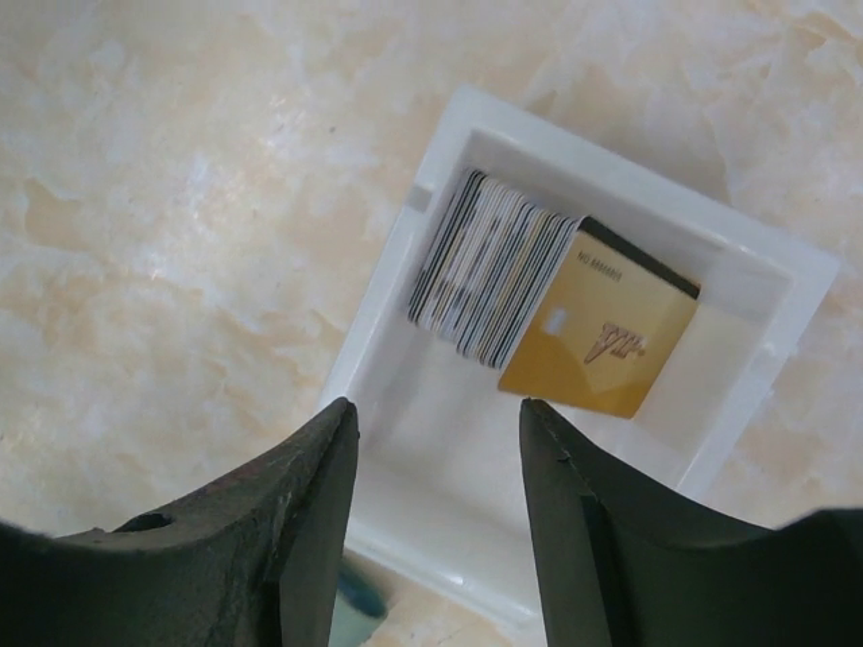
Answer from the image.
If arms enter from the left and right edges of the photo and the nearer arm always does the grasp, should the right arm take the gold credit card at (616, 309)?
yes

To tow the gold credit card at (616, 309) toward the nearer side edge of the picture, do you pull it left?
no

